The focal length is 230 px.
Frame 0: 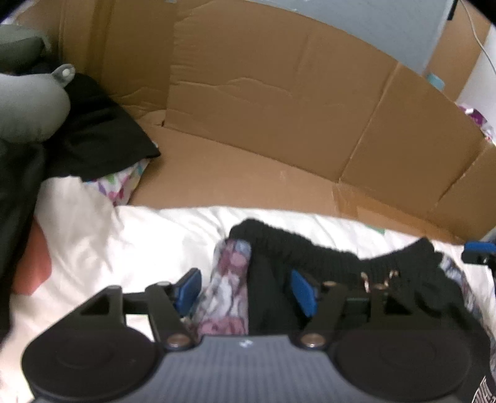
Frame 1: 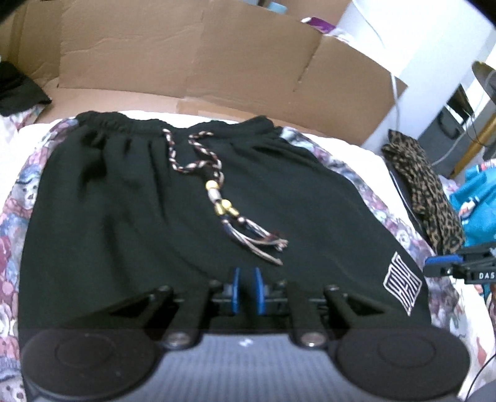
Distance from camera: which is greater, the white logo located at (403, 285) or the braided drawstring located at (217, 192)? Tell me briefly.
the white logo
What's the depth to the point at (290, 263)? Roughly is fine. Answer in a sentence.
It's about 22 centimeters away.
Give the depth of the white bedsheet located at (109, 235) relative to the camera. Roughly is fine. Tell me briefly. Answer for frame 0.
Depth: 19 centimeters.
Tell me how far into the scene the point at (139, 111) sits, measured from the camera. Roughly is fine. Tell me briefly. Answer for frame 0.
Close to 33 centimeters.
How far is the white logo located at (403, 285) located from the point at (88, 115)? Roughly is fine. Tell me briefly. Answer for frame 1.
roughly 50 centimeters
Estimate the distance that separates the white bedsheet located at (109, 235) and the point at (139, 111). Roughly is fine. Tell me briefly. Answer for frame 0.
25 centimeters or so.
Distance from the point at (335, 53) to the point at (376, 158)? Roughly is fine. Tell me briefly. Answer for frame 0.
Best guess: 17 centimeters.
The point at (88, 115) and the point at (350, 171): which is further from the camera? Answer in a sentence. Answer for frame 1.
The more distant is the point at (350, 171).
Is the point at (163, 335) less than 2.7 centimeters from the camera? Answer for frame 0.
No
